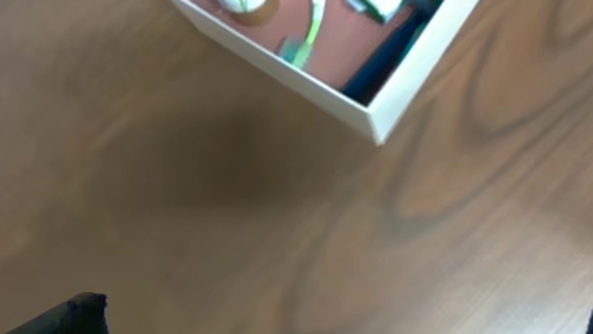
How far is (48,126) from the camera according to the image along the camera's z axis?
0.46 metres

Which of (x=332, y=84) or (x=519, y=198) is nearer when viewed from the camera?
(x=519, y=198)

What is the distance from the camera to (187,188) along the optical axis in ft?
1.38

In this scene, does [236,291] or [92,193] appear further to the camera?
[92,193]

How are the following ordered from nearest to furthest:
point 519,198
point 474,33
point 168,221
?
1. point 519,198
2. point 474,33
3. point 168,221

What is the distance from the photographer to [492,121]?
1.220ft

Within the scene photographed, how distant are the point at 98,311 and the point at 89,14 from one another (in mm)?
442

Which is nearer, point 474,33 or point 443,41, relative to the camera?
point 443,41

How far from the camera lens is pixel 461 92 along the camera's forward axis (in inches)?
15.03

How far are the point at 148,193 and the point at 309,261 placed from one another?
147 mm

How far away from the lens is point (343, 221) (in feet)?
1.27

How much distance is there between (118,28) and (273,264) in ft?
0.84

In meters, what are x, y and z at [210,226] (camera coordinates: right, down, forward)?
(-0.067, 0.046, 0.411)

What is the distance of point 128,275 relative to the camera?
16.53 inches

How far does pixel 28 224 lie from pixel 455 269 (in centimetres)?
35.4

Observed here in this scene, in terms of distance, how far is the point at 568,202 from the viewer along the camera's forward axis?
1.146 ft

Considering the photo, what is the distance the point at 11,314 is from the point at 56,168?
0.12 m

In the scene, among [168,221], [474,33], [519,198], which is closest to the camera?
[519,198]

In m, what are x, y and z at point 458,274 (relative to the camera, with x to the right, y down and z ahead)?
(0.117, 0.077, 0.360)

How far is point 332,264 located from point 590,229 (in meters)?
0.19

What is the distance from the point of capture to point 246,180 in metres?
0.41

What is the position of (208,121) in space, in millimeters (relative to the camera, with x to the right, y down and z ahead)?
(-72, -38, 428)

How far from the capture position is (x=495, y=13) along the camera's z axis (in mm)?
386
